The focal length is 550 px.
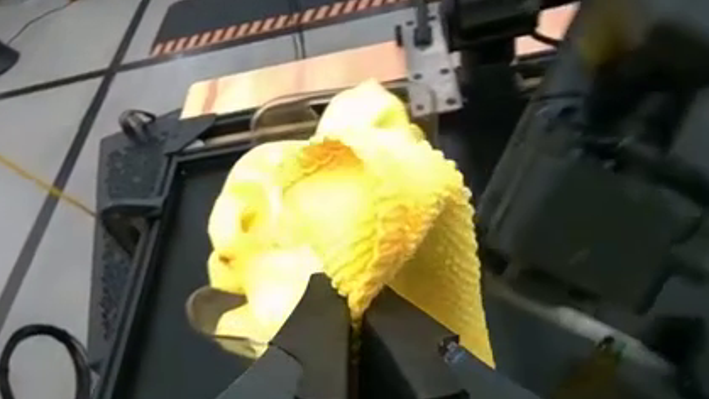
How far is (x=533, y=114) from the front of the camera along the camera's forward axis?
22.7 cm

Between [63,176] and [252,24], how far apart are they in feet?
3.632

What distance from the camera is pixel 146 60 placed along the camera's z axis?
2.596 m

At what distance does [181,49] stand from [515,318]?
247.9cm

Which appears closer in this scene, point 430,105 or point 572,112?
point 572,112

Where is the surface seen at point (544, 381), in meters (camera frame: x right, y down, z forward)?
(0.133, 0.129, 0.398)

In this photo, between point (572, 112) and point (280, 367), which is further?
point (572, 112)

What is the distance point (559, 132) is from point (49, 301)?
1871 millimetres

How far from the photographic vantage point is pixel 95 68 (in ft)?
8.740

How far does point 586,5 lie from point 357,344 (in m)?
0.162

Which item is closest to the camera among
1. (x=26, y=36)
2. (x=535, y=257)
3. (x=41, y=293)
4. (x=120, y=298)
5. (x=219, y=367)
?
(x=535, y=257)

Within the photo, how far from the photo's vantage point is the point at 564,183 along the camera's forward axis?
21.1 cm

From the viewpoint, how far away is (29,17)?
10.798ft

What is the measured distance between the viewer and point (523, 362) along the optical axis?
408 mm

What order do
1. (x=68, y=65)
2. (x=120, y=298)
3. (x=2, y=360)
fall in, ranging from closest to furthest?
1. (x=120, y=298)
2. (x=2, y=360)
3. (x=68, y=65)

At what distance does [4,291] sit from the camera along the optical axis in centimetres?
178.3

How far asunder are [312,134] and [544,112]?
40.7cm

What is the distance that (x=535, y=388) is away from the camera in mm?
395

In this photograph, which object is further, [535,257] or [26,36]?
[26,36]

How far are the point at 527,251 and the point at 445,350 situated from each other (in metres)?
0.152

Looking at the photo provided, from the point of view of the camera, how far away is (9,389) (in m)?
1.172

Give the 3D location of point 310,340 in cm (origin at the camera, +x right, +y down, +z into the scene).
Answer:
(-0.6, 1.9, 7.5)

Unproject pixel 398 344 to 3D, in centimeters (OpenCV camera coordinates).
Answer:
(0.6, 2.0, 7.5)
